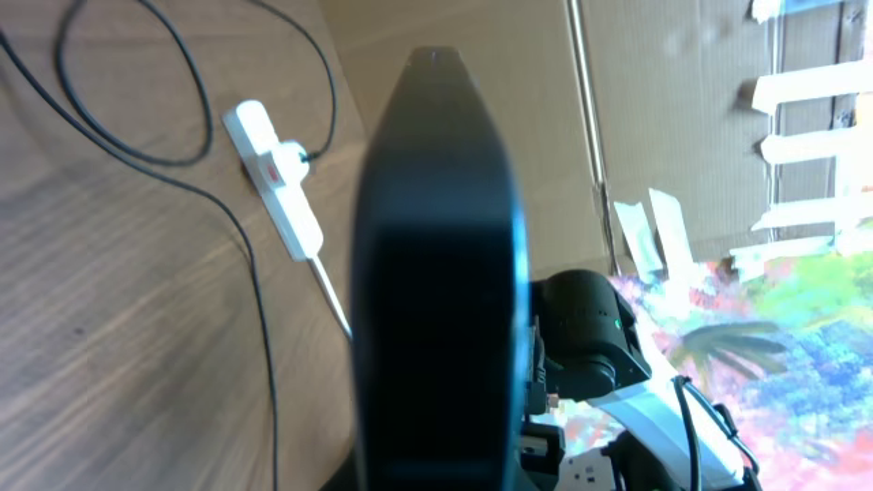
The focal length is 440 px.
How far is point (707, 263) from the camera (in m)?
0.93
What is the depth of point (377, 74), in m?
0.86
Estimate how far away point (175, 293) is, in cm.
41.2
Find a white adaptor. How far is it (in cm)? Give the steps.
Location: (277, 168)
Edges: (244, 101), (320, 246)
Apparent size = sqrt((320 - 244)^2 + (246 - 101)^2) = 164 px
Physical size: about 20.7 cm
Distance = focal length * physical size / apparent size = 440 * 20.7 / 164 = 55.5 cm
